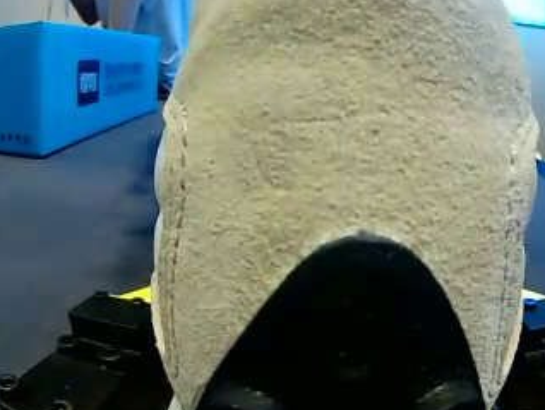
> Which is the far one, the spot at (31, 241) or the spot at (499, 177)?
the spot at (31, 241)
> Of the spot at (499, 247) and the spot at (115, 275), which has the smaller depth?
the spot at (499, 247)
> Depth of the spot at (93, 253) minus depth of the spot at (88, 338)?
~11.1 centimeters
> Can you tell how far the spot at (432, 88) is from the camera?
~5.7 centimeters
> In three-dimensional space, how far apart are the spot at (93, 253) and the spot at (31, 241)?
~4.6 centimeters
